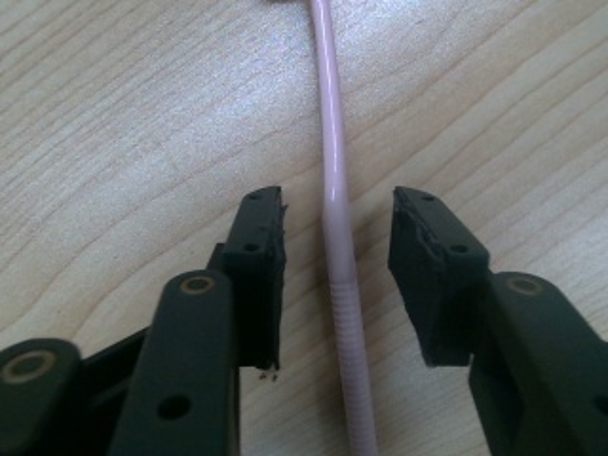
[INFO] spatial distance the surface at x=430, y=350 to the thin pink toothbrush at x=333, y=190: 2.0 inches
[INFO] distance from camera to the surface at x=65, y=251: 4.6 inches
[INFO] Euclidean distance the surface at x=65, y=251 to the surface at x=130, y=135: 1.5 inches
[INFO] viewer distance to the thin pink toothbrush at x=333, y=190: 4.4 inches
[INFO] more distant: the surface at x=130, y=135 or the surface at x=430, y=350: The surface at x=130, y=135
[INFO] Distance (the surface at x=523, y=162, the surface at x=339, y=109): 2.1 inches
[INFO] 3D distance between the surface at x=316, y=206 and the surface at x=187, y=179: 1.4 inches
